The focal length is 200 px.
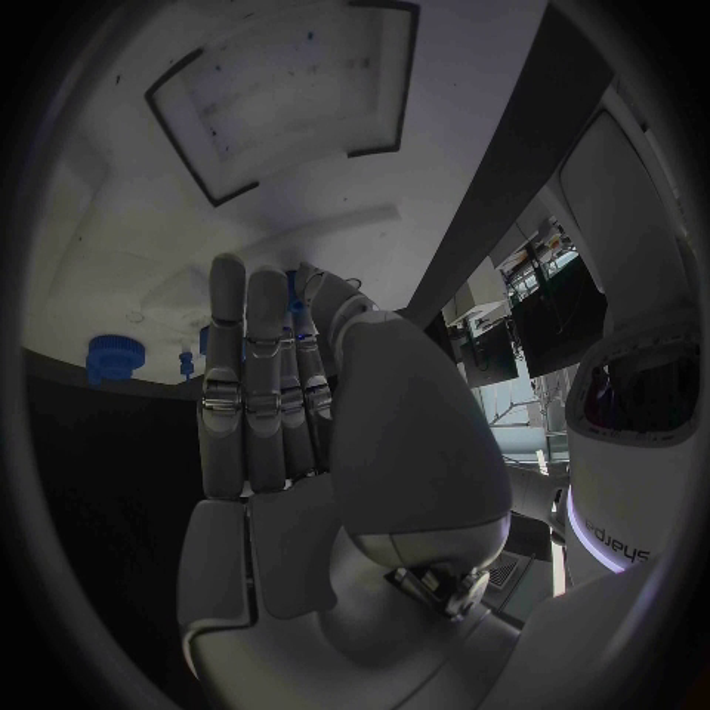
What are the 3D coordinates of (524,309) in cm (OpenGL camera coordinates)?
(104.0, 21.2, -90.5)

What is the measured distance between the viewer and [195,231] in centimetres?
7.3

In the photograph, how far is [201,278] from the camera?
9.9 cm

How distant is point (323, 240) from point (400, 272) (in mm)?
93

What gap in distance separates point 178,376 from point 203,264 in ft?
0.736

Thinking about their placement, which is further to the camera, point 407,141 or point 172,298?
point 172,298

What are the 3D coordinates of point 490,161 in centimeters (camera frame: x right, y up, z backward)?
(8.4, 9.2, -7.9)

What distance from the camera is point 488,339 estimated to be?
54.26 inches

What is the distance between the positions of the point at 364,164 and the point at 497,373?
170.8cm

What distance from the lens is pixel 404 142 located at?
0.218 feet

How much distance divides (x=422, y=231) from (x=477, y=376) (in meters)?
1.761

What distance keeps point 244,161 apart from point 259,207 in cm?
3.7

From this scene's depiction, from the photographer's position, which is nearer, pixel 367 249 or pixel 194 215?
pixel 194 215

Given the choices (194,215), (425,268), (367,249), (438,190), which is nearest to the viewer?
(194,215)

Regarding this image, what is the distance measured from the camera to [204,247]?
3.27 inches

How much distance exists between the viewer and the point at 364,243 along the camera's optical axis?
0.389 feet

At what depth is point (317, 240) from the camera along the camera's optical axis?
0.104 metres

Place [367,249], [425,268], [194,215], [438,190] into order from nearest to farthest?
[194,215] < [438,190] < [367,249] < [425,268]

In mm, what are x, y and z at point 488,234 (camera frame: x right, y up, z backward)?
(135, 94, -153)

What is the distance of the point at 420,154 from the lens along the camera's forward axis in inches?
2.88

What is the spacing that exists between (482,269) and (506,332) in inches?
17.02

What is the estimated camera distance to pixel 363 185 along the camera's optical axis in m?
0.085

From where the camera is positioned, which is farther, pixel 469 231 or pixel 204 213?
pixel 469 231
